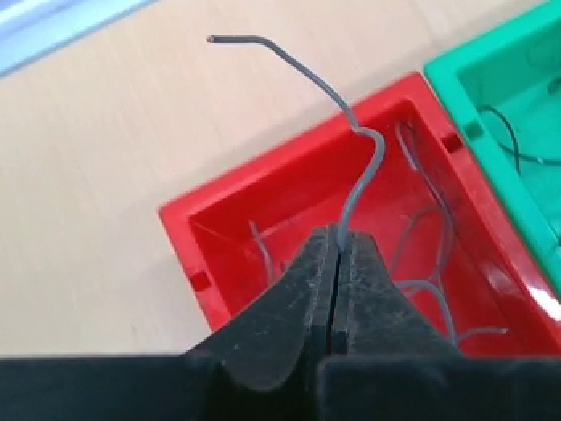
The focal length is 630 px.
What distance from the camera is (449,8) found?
332 mm

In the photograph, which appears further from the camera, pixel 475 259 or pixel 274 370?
pixel 475 259

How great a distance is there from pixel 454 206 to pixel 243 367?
0.697ft

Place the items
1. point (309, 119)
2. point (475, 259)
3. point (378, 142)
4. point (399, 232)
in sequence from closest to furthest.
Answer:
1. point (378, 142)
2. point (475, 259)
3. point (399, 232)
4. point (309, 119)

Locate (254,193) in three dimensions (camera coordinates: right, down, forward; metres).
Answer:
(-0.010, -0.007, 0.262)

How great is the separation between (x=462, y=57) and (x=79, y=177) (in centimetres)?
21.6

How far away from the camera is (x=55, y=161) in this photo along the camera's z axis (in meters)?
0.360

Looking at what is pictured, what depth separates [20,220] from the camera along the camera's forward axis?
14.04 inches

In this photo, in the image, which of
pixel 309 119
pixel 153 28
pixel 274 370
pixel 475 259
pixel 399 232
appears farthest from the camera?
pixel 153 28

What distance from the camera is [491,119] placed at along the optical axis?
311 mm

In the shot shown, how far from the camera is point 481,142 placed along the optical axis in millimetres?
236

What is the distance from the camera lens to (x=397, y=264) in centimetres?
30.8

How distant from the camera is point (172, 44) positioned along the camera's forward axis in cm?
36.1

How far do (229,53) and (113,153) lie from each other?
83mm

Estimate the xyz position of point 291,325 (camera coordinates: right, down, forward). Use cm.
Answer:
(0.2, 1.6, 9.0)

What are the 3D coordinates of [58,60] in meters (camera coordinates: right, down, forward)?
(-0.125, -0.086, 0.373)

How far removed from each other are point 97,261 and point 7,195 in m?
0.065

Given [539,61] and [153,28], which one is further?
[153,28]

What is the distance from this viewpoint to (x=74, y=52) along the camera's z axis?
37.2cm

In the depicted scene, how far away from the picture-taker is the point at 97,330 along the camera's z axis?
0.335 metres

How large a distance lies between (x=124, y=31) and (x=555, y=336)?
28.2 centimetres

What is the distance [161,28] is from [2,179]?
0.392 ft

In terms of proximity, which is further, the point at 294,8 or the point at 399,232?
the point at 294,8
